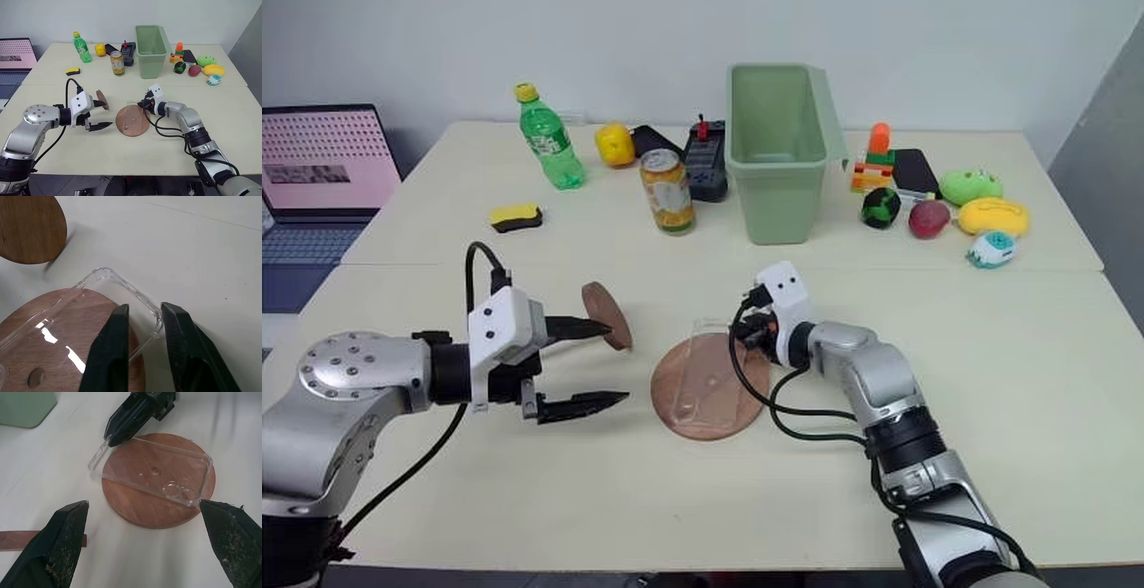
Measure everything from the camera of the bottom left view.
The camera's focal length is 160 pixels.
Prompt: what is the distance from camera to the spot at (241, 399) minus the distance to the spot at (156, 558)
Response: 3.3 inches.

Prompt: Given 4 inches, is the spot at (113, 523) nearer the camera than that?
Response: Nope.

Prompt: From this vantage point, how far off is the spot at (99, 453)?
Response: 9.7 inches.

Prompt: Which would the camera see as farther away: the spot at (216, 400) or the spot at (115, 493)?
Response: The spot at (216, 400).

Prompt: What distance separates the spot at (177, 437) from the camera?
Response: 9.0 inches.

